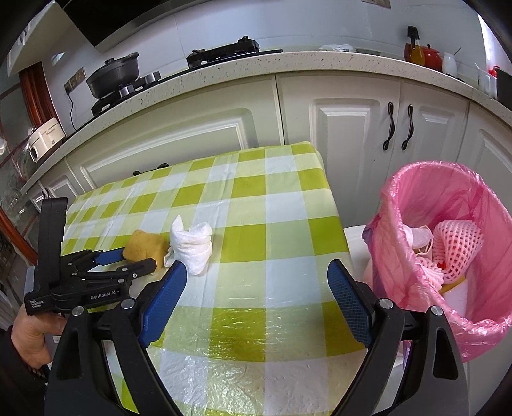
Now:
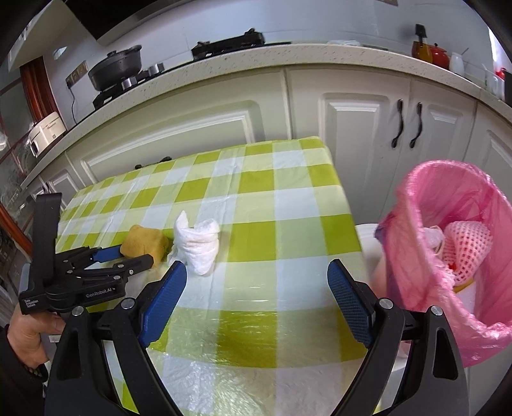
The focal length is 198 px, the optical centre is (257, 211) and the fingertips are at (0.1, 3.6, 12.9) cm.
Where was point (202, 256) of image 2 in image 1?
[195, 257]
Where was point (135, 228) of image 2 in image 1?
[138, 233]
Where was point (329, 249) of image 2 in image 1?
[316, 250]
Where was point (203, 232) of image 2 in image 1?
[197, 234]
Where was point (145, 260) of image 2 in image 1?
[148, 264]
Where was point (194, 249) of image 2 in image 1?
[188, 250]
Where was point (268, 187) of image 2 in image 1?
[260, 191]
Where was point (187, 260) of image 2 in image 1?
[183, 261]
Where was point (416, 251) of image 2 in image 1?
[396, 250]
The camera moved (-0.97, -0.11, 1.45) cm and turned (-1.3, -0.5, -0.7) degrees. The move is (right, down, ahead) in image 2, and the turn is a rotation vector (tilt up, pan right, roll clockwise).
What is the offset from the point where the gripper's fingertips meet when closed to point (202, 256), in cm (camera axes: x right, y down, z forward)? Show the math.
Match in image 1: (195, 257)
Lens distortion: small
Corrected for the turn = (195, 257) rotated by (1.3, 0.5, 0.7) degrees = (197, 251)
Disparity in x = 197 - 202 = -5 px, too small to triangulate
Estimated depth ~ 19.6 cm
Right of the camera ~ -5.7 cm
Down from the camera ~ 4.7 cm
From the fingertips = (right, down, depth) - fingertips = (-5.7, 4.7, 19.6) - (0.1, 3.6, 12.9) = (-5.8, 1.1, 6.7) cm
Between the fingers? no
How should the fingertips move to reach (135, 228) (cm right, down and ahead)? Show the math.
Match in image 1: (138, 233)
Lens distortion: too large to triangulate
Estimated depth ~ 23.4 cm
Right of the camera ~ -16.7 cm
Down from the camera ~ 2.3 cm
From the fingertips = (right, down, depth) - fingertips = (-16.7, 2.3, 23.4) - (0.1, 3.6, 12.9) = (-16.8, -1.3, 10.5) cm
Between the fingers? no
